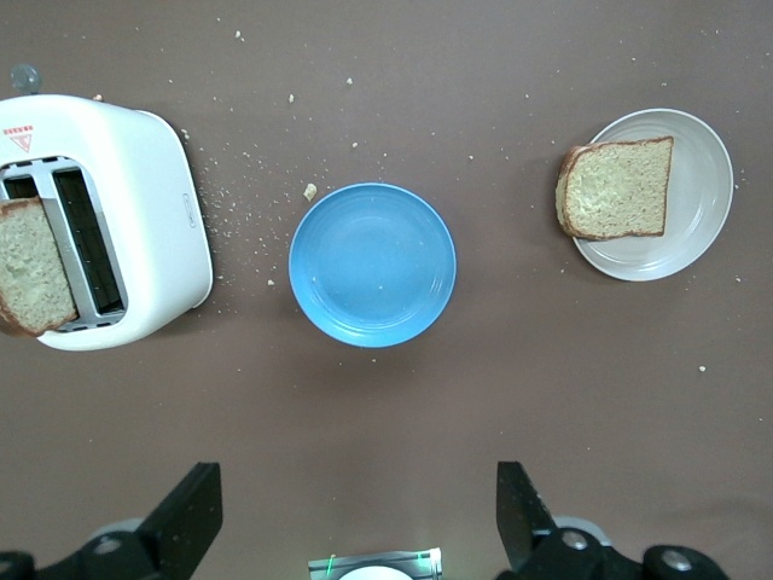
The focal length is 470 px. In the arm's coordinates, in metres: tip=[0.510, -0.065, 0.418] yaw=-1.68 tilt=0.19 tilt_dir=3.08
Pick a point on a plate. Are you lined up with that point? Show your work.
Plate: pixel (371, 250)
Going straight down, the gripper lands at: (378, 252)
Error right in the image ≈ -0.008 m
Error up in the image ≈ 0.002 m
Image right, in the arm's axes = (cos(yaw), sin(yaw)) = (cos(-1.68), sin(-1.68)) = (-0.109, -0.994)
Image up, in the arm's axes = (-sin(yaw), cos(yaw)) = (0.994, -0.109)
Move = error right × image right + error up × image up = -0.008 × (-0.109, -0.994) + 0.002 × (0.994, -0.109) = (0.003, 0.008) m
New position = tip + move = (0.510, -0.065) + (0.003, 0.008) = (0.513, -0.057) m
Length of the move = √(0.003² + 0.008²) = 0.009 m
Lined up (within 0.02 m)? 0.009 < 0.02, so yes
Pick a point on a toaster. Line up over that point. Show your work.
Toaster: pixel (105, 166)
Going straight down, the gripper lands at: (378, 252)
Error right in the image ≈ -0.225 m
Error up in the image ≈ 0.107 m
Image right, in the arm's axes = (cos(yaw), sin(yaw)) = (cos(-1.68), sin(-1.68)) = (-0.109, -0.994)
Image up, in the arm's axes = (-sin(yaw), cos(yaw)) = (0.994, -0.109)
Move = error right × image right + error up × image up = -0.225 × (-0.109, -0.994) + 0.107 × (0.994, -0.109) = (0.131, 0.212) m
New position = tip + move = (0.510, -0.065) + (0.131, 0.212) = (0.641, 0.147) m
Length of the move = √(0.131² + 0.212²) = 0.249 m
Lined up before the move (within 0.02 m)? 0.249 ≥ 0.02, so no
